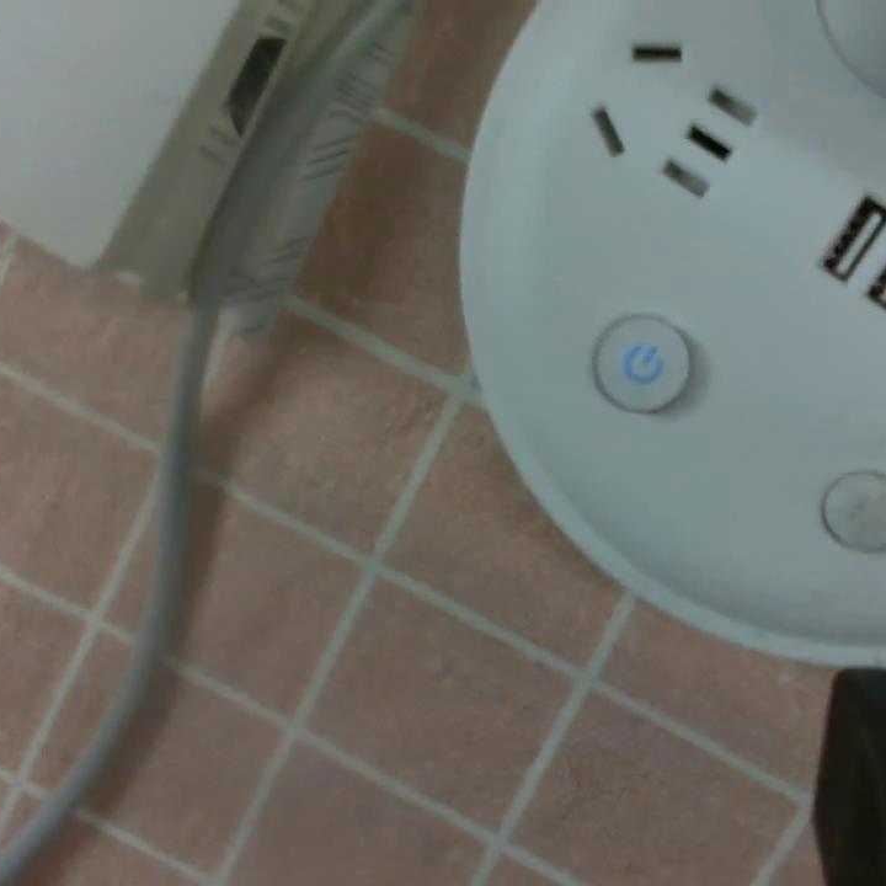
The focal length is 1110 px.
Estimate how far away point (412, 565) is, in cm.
22.2
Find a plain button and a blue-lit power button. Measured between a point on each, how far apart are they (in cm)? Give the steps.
Plain button: at (868, 511), depth ≈ 17.8 cm
Blue-lit power button: at (645, 366), depth ≈ 17.9 cm
Difference in the image plane ≈ 4.2 cm
Depth difference = 17.9 - 17.8 = 0.1 cm
Straight-line distance = √(difference in the image plane² + depth difference²) = √(4.2² + 0.1²) = 4.2 cm
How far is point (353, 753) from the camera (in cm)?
22.9
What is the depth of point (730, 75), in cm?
17.4
